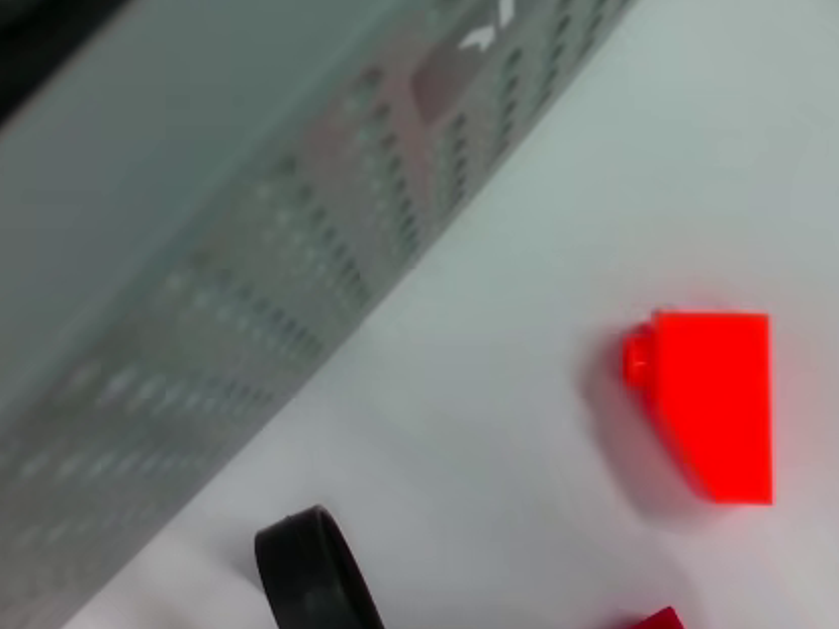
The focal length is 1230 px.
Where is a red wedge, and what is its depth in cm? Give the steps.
Pixel: (710, 401)
Edge pixels: (696, 312), (696, 494)
Span in the image = 494 − 312 = 182 px
Physical span ≈ 3.2 cm
Distance = focal length × physical span / span in the image = 1230 × 3.2 / 182 = 21.6 cm
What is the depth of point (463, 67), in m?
0.125
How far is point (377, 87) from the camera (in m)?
0.103
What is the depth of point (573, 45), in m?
0.175
